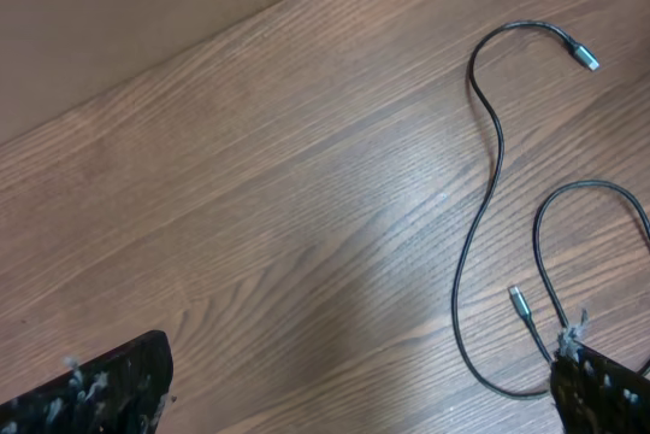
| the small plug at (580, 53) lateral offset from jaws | Right by 0.220 m |
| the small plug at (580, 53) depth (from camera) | 0.400 m |
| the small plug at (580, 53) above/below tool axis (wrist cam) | Up by 0.048 m |
